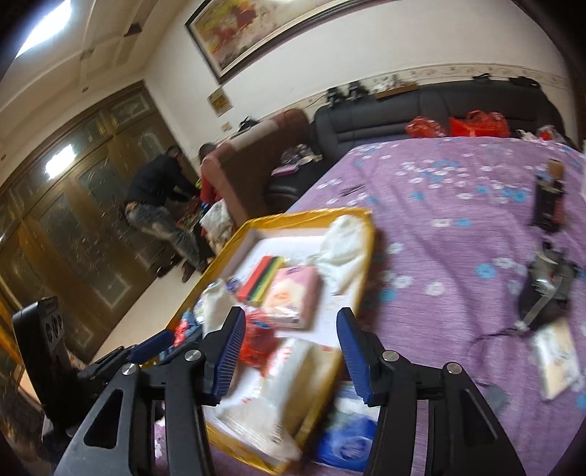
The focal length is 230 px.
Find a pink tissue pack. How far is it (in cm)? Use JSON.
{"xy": [293, 291], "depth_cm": 25.1}
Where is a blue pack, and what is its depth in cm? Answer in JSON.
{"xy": [342, 442], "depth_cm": 11.6}
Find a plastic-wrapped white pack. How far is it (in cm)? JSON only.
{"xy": [265, 420], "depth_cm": 12.0}
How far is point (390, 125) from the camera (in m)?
1.136
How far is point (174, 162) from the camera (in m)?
1.705
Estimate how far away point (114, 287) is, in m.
2.237
